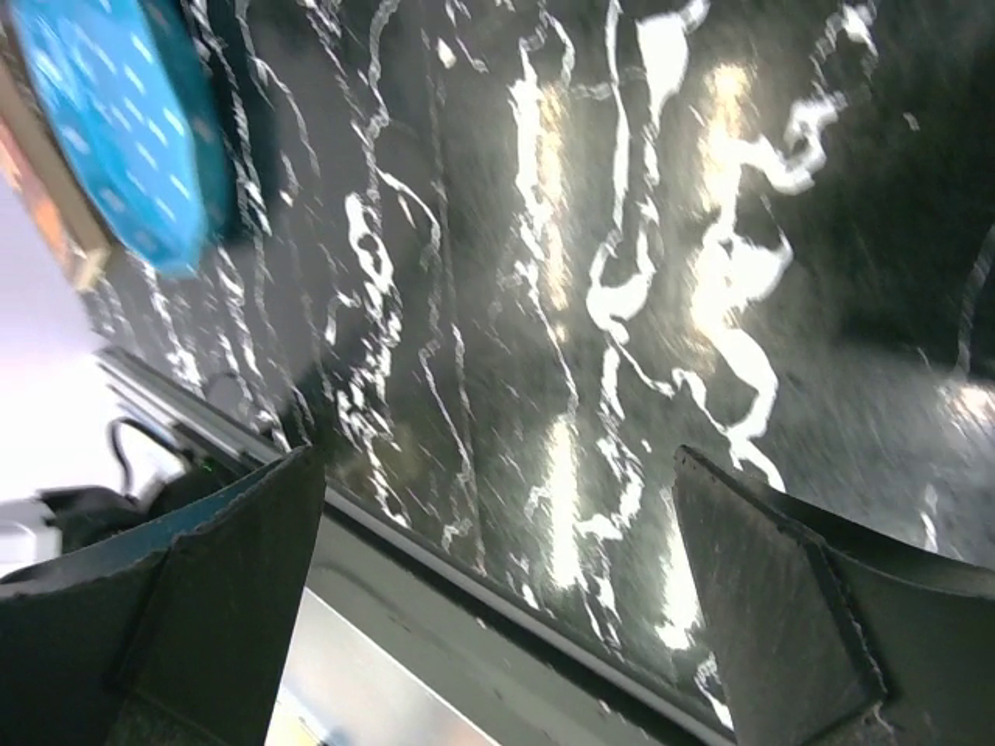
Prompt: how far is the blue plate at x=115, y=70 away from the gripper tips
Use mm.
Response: 381

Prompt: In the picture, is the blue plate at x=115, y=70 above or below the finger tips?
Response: above

